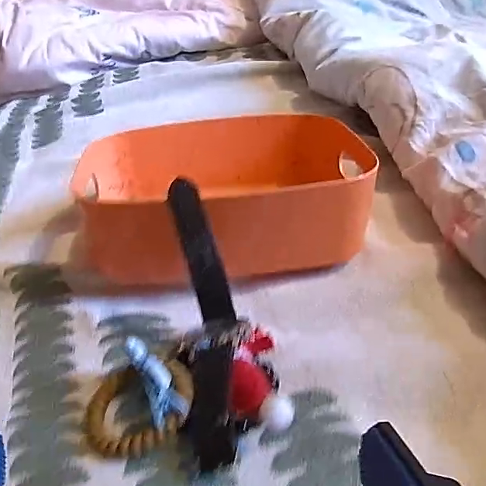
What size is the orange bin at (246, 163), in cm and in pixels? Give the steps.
Real span ~ 17.6 cm
Opposite edges: (84, 213), (375, 184)
Apparent span = sqrt((375 - 84)**2 + (213 - 184)**2) = 292 px
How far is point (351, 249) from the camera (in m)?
0.301
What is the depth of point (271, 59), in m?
0.729
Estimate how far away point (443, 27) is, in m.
0.643
